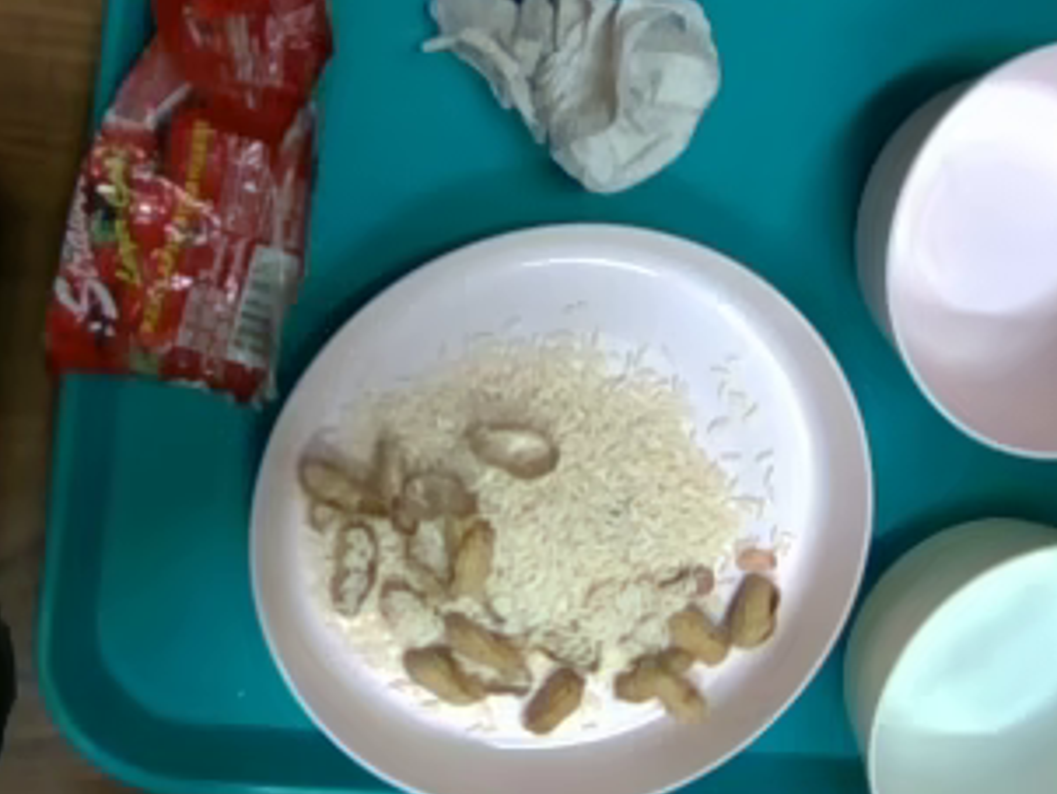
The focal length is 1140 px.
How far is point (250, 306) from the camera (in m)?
0.306
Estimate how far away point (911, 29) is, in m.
0.350
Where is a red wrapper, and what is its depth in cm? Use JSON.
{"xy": [187, 215], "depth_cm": 30.0}
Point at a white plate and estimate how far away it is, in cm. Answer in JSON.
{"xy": [614, 285], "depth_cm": 33.6}
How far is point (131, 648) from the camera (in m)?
0.338
